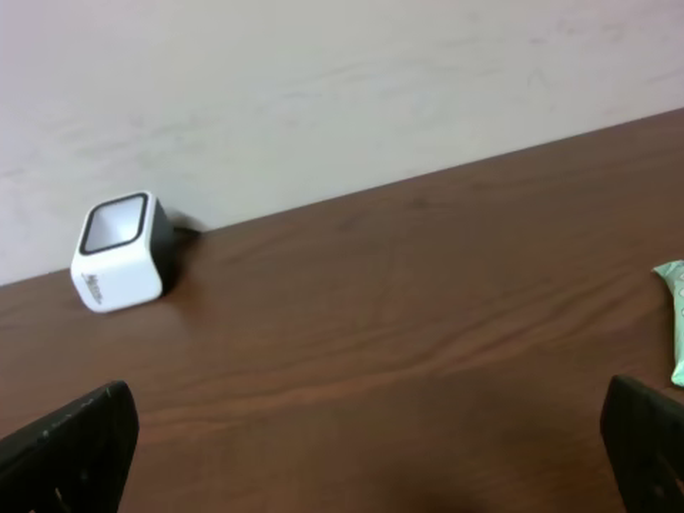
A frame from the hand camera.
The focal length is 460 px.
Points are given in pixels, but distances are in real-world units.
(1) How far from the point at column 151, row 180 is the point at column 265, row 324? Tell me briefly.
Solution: Straight line: 298 millimeters.
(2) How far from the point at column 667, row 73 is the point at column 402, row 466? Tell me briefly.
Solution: Straight line: 587 millimeters.
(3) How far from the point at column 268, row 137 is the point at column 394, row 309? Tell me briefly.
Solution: Straight line: 303 millimeters.
